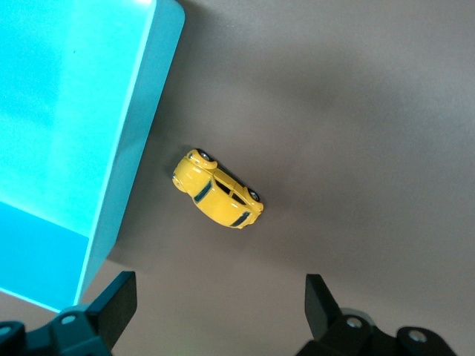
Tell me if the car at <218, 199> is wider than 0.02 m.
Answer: yes
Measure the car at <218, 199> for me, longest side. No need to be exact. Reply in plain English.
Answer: Measured along its longest side, the car at <218, 199> is about 0.11 m.
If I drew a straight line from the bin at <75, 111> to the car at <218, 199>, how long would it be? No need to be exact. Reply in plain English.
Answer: The Euclidean distance from the bin at <75, 111> to the car at <218, 199> measures 0.18 m.
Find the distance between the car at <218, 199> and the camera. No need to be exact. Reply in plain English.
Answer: The z-distance from the camera to the car at <218, 199> is 0.30 m.
